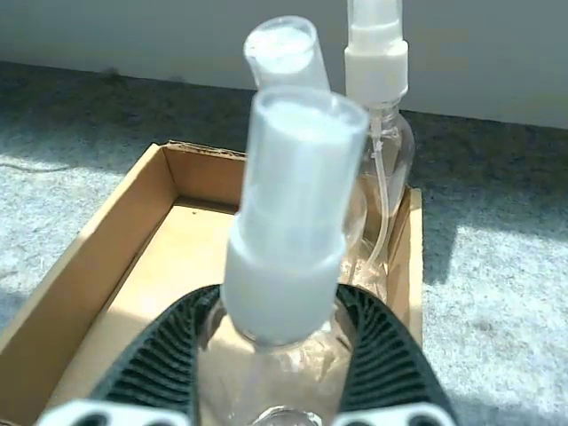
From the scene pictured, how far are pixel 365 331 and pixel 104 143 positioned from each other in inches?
10.60

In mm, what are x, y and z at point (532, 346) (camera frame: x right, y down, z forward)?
(116, 65, 195)

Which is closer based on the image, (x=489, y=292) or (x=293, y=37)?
(x=293, y=37)

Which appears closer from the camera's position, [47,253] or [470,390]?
[470,390]

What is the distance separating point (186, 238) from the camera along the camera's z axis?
0.770 feet

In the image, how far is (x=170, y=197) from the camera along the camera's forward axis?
0.249 metres

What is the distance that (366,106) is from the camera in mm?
146

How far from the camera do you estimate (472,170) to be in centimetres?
28.6

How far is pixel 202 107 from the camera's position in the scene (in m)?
0.334

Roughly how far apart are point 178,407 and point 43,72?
0.396 m

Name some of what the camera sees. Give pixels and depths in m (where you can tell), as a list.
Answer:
- wall (133, 31): 0.337 m
- open cardboard box (114, 266): 0.205 m
- clear bottle (288, 222)

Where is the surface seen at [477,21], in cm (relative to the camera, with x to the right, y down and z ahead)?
(12.9, -13.5, 28.1)

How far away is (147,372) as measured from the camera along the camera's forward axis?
0.079m

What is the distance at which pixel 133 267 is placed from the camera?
219mm

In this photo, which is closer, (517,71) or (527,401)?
(527,401)

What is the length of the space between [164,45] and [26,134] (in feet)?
0.427

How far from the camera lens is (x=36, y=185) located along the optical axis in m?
0.266

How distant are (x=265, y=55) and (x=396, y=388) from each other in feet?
0.250
